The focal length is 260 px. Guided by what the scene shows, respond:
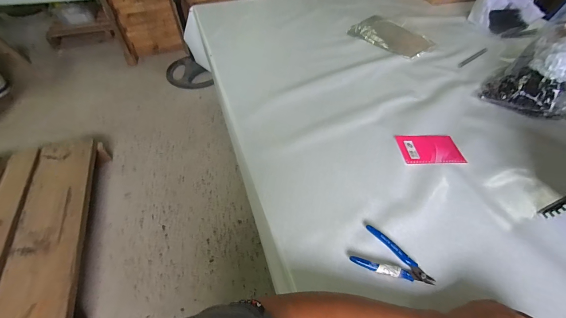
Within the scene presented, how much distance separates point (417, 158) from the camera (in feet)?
1.774

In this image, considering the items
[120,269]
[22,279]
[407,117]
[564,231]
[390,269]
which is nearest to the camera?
[390,269]

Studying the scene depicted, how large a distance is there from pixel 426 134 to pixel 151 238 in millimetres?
1280

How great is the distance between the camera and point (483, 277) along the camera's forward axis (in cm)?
40.5

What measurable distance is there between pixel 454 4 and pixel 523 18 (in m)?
0.252

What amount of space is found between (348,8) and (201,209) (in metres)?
1.190

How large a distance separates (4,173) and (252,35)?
144.8 centimetres

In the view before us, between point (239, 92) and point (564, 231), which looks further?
point (239, 92)

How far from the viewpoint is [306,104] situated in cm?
66.7

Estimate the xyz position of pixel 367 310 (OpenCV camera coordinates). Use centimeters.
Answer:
(10.3, 18.6, 31.7)

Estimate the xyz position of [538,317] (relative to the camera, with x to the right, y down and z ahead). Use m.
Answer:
(0.367, 0.228, 0.372)

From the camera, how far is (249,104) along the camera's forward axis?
2.172ft

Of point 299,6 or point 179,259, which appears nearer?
point 299,6

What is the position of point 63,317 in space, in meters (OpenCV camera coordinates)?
(-0.805, 0.581, 0.948)

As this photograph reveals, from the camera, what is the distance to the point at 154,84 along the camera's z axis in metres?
2.105

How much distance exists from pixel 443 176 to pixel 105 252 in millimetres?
1418

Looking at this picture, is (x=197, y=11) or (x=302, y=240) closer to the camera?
(x=302, y=240)

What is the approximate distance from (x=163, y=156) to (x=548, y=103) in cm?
171.3

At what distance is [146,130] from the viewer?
5.810ft

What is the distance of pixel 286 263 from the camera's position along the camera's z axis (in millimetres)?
406

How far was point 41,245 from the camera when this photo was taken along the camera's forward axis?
1.088 meters

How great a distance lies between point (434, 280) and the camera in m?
0.392

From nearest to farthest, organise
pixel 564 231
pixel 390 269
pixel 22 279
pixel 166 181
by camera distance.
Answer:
pixel 390 269 → pixel 564 231 → pixel 22 279 → pixel 166 181
